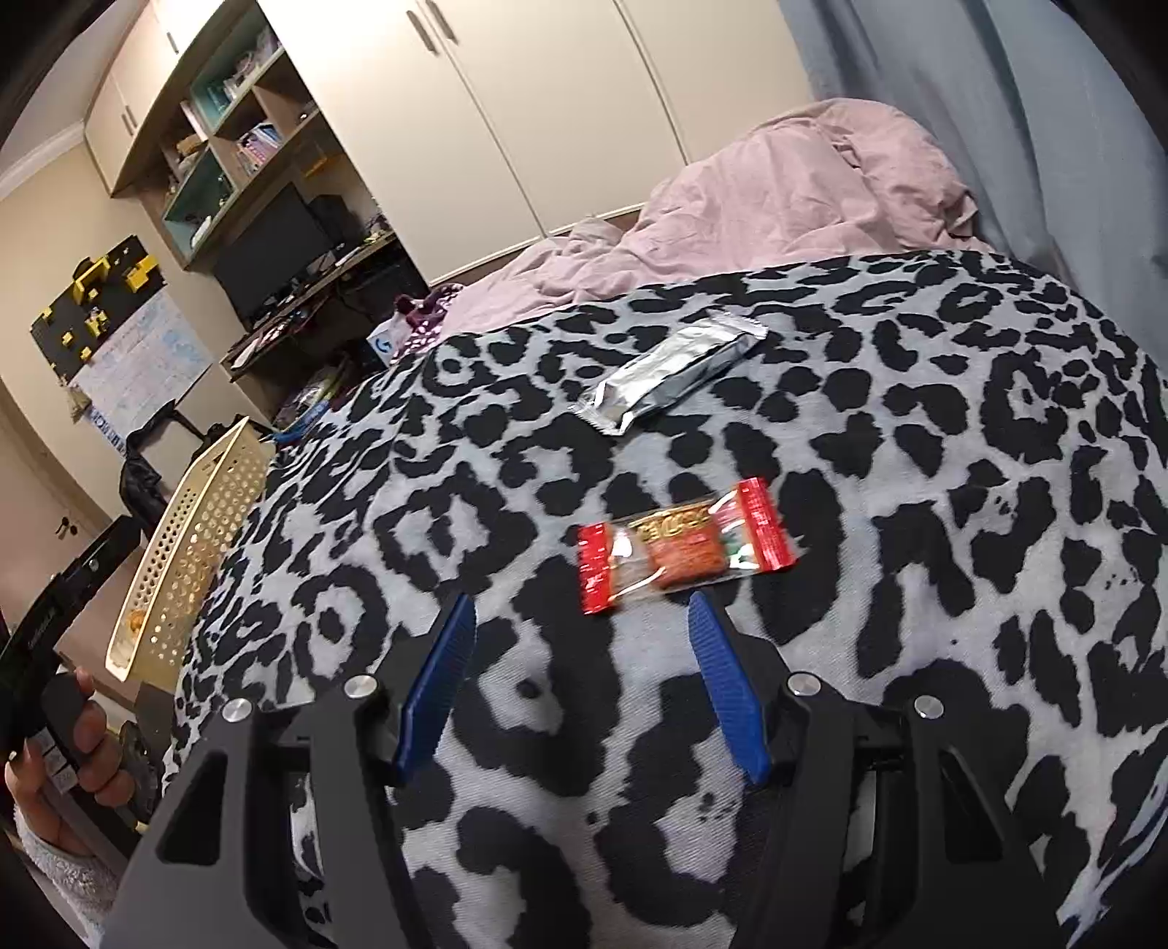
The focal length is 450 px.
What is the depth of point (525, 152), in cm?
95.8
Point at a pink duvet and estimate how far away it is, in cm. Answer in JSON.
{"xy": [841, 176], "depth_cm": 49.4}
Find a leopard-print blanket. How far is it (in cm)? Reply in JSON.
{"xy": [955, 433], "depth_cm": 12.8}
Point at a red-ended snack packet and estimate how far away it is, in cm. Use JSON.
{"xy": [715, 539], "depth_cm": 14.0}
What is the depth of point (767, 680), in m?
0.07
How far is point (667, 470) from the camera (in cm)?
17.5
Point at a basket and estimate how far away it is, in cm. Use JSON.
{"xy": [217, 492], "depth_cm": 30.7}
